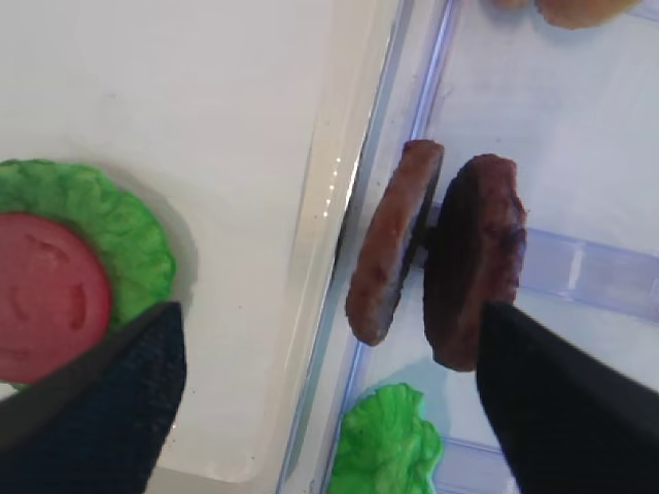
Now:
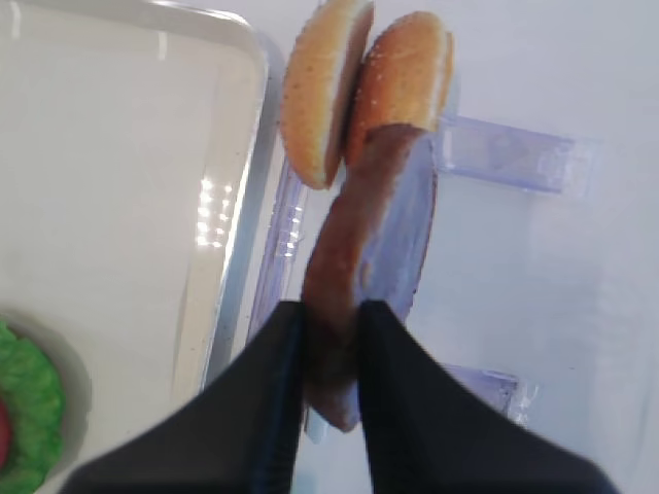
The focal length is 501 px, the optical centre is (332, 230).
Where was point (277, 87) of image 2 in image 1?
out of view
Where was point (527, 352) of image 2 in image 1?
out of view
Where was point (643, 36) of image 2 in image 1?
out of view
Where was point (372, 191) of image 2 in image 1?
moved
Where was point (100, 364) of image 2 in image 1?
[208, 230]
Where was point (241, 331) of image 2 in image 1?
[371, 198]
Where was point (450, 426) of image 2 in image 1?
on the gripper
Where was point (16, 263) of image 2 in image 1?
[110, 107]
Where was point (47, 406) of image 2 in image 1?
[155, 269]
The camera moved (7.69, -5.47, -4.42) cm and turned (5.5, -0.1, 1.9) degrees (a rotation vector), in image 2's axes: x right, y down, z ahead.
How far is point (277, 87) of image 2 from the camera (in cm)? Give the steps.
Same point in image 1: out of view, so can't triangulate
Depth: about 29.8 cm
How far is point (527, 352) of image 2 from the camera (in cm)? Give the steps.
Same point in image 1: out of view, so can't triangulate
Depth: about 30.6 cm
